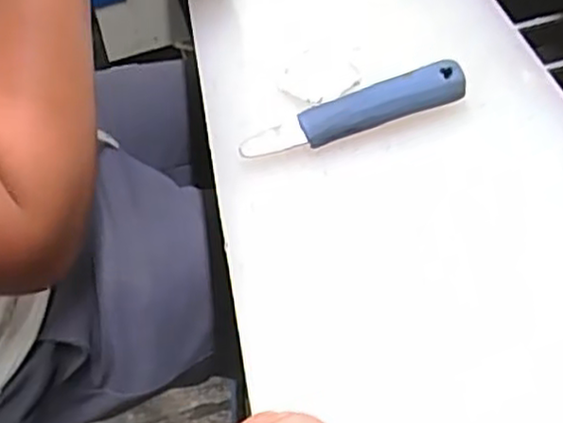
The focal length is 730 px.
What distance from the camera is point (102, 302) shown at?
0.595 meters

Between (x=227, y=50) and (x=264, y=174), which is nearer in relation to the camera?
(x=264, y=174)

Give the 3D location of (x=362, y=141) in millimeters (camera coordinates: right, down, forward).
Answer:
(55, -47, 491)

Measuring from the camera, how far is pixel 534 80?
19.68 inches

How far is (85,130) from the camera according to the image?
1.471 ft

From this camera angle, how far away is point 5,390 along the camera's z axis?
597mm

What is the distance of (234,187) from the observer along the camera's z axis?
481 mm

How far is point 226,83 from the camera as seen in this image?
560 millimetres

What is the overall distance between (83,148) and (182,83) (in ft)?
1.477

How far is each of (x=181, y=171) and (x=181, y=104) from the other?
81 mm

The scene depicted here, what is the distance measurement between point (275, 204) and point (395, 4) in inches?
9.14

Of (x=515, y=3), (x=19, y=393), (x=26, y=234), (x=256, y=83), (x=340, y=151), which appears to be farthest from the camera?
(x=515, y=3)

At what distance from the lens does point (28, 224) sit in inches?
17.58

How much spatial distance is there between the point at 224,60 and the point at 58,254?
0.214 metres

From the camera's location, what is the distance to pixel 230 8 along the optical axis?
0.648 m

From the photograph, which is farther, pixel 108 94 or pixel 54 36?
pixel 108 94

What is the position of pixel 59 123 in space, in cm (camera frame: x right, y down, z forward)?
(-13.5, -5.4, 45.1)

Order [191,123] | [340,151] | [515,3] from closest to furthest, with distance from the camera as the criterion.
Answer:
[340,151], [515,3], [191,123]

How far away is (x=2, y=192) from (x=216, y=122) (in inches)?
5.97

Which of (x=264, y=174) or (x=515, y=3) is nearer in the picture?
(x=264, y=174)

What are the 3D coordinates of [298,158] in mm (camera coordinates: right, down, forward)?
(11, -35, 486)

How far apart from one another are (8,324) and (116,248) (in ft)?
0.335

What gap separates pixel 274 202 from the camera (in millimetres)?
476
